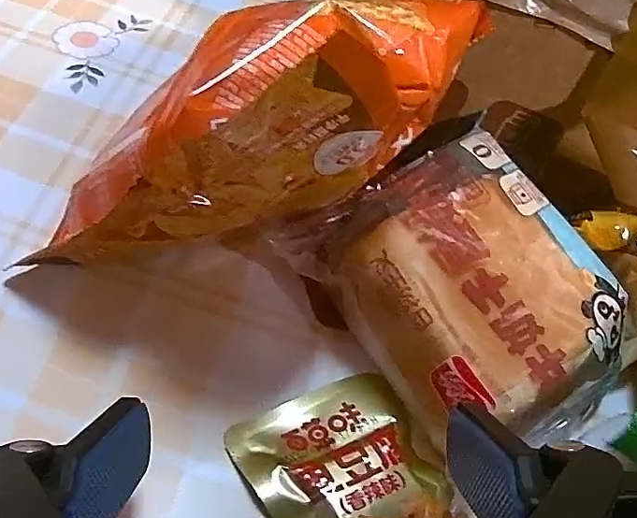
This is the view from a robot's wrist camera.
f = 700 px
[INFO] measured distance the spot at pixel column 251, row 266 to the spot at pixel column 261, row 338 (centimetres): 2.7
[INFO] the spot at pixel column 612, row 54 / the spot at pixel column 545, row 476 distance (centimetres): 18.0
[INFO] more distant of the spot at pixel column 252, row 388 / the spot at pixel column 472, row 131: spot at pixel column 472, row 131
[INFO] the spot at pixel column 91, row 72 camera depth (centimetres): 26.9
[INFO] farther from viewpoint the spot at pixel column 251, row 266 vs the spot at pixel column 545, row 476: spot at pixel column 251, row 266
[INFO] the spot at pixel column 261, row 338 camera range (centimetres): 21.4
